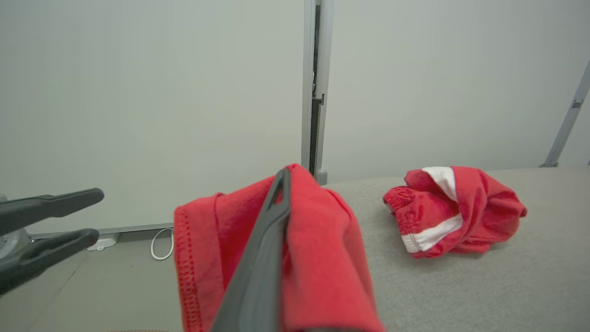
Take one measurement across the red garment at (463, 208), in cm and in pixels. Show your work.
Physical span ≈ 15.5 cm
Edges: (394, 215), (522, 204)
Span in pixels = √((522 − 394)² + (215 − 204)²) = 128 px
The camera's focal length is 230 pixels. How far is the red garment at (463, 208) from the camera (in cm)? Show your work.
Depth = focal length × physical span / span in pixels = 230 × 15.5 / 128 = 27.9 cm
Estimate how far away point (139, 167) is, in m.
0.69
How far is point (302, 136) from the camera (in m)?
0.73
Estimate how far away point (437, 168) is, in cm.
29.2
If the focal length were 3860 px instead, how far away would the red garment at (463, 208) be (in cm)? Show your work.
Depth = focal length × physical span / span in pixels = 3860 × 15.5 / 128 = 467.4 cm
